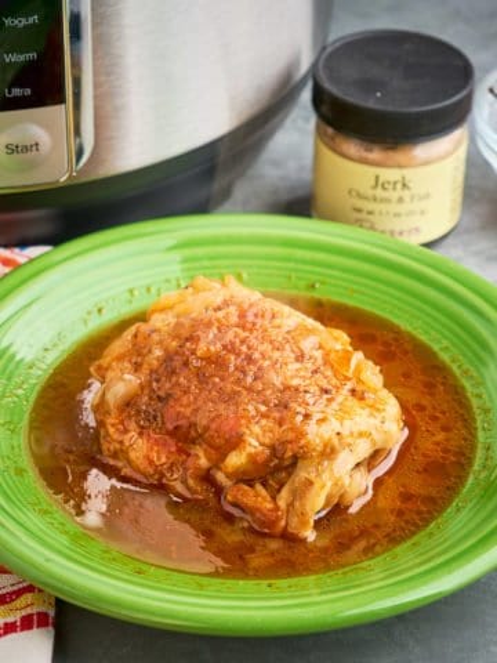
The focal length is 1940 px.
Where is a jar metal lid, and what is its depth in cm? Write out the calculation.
Pixel: (392, 86)
Opposite edges: (314, 83), (471, 89)
Size in the image = √((471 − 314)² + (89 − 83)²) = 157 px
Actual size ≈ 6.3 cm
Distance = focal length × actual size ÷ size in the image = 1940 × 6.3 ÷ 157 = 77.8 cm
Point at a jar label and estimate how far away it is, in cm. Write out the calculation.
Pixel: (390, 194)
Opposite edges: (314, 187), (461, 200)
Size in the image = √((461 − 314)² + (200 − 187)²) = 148 px
Actual size ≈ 6.0 cm
Distance = focal length × actual size ÷ size in the image = 1940 × 6.0 ÷ 148 = 78.6 cm
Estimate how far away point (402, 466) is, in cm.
66.9
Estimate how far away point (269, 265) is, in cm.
75.3
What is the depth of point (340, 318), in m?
0.736
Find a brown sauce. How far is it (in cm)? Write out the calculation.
Pixel: (225, 532)
Opposite edges: (47, 486), (474, 445)
Size in the image = √((474 − 47)² + (486 − 445)²) = 429 px
Actual size ≈ 14.5 cm
Distance = focal length × actual size ÷ size in the image = 1940 × 14.5 ÷ 429 = 65.6 cm
